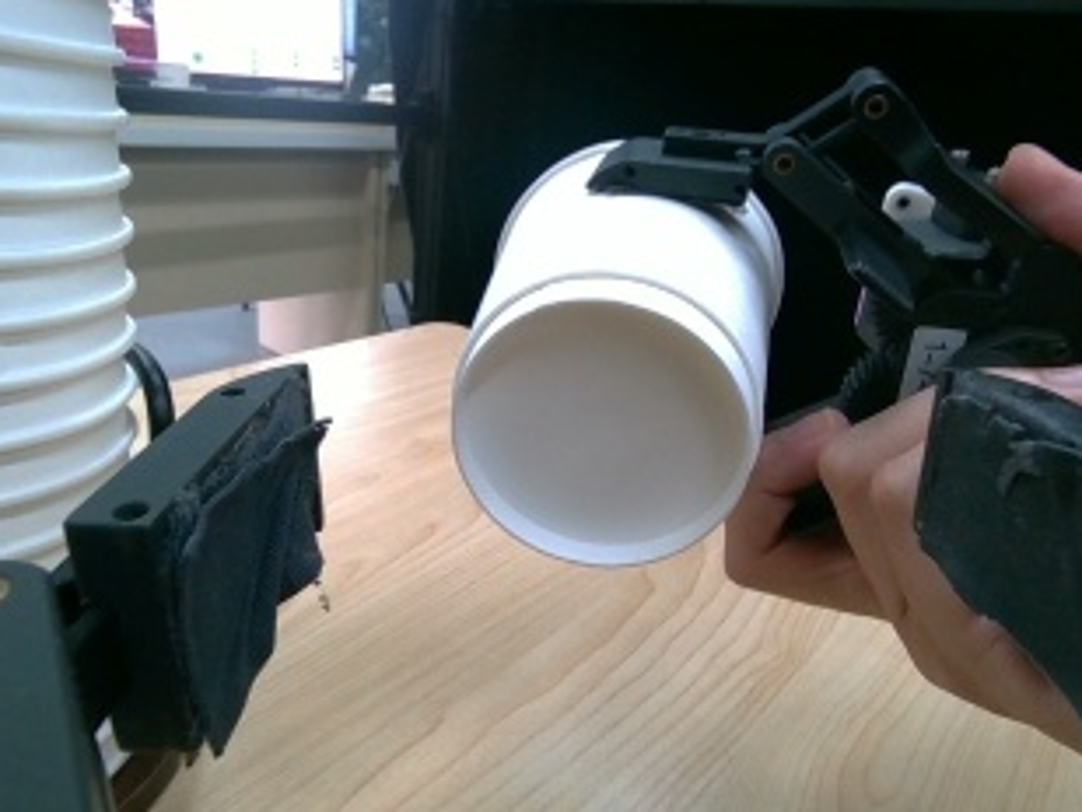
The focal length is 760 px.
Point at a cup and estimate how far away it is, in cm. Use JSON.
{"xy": [618, 351], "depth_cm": 13.7}
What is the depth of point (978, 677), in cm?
15.8
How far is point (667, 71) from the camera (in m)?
1.283
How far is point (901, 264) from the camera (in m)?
0.177
